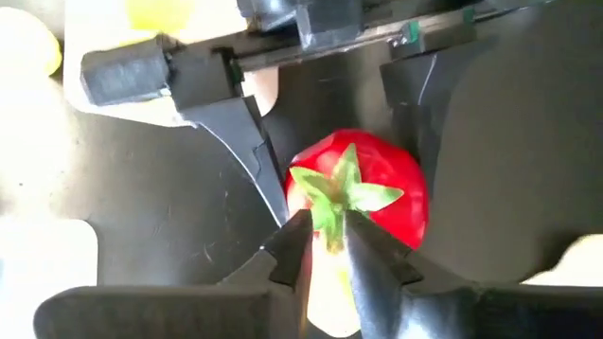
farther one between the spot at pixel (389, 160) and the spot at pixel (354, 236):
spot at pixel (389, 160)
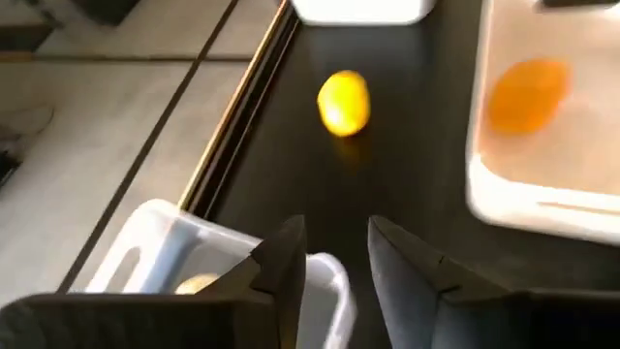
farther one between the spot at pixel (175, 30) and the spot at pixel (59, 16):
spot at pixel (59, 16)
